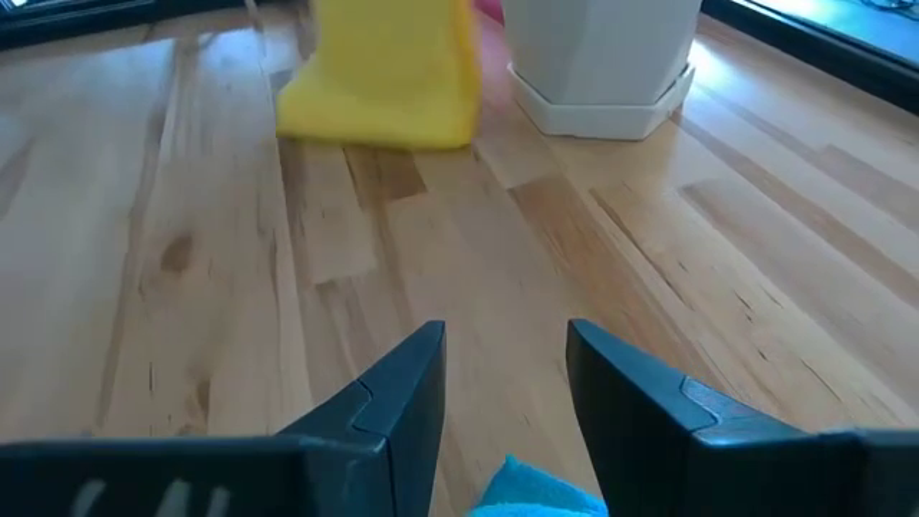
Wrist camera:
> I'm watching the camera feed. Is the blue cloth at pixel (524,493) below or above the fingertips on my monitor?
In the camera image, the blue cloth at pixel (524,493) is below the fingertips.
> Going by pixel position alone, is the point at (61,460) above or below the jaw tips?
The point at (61,460) appears below the jaw tips in the camera image.
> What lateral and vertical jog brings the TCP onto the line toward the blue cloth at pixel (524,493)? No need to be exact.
That's 0 inches right and 3 inches down.
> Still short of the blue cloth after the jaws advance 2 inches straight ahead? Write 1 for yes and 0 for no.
0
